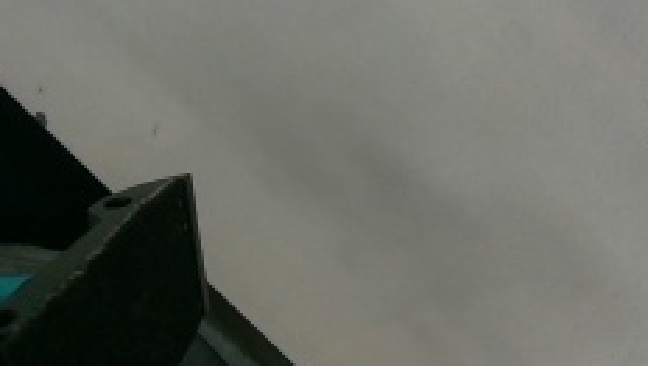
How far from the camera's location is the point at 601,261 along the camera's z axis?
0.403 ft

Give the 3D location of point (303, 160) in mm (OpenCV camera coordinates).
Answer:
(-4, -5, 133)

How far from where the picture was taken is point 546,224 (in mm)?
124

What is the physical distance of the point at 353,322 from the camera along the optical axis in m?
0.139

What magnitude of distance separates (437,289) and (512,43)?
55 millimetres

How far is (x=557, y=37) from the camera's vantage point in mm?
115

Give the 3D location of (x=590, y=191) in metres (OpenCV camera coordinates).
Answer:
(0.056, 0.002, 0.120)

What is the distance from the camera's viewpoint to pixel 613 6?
0.364ft

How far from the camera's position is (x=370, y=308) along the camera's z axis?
137 mm

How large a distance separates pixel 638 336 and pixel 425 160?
61 mm

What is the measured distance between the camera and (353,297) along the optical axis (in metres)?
0.137

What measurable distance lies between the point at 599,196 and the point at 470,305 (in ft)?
0.121

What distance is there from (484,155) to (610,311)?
0.147 feet

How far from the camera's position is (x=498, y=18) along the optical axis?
11.7cm

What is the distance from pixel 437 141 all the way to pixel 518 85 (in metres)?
0.020

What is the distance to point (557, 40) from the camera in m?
0.115

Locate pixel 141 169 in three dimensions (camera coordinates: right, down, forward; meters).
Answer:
(-0.039, -0.003, 0.142)
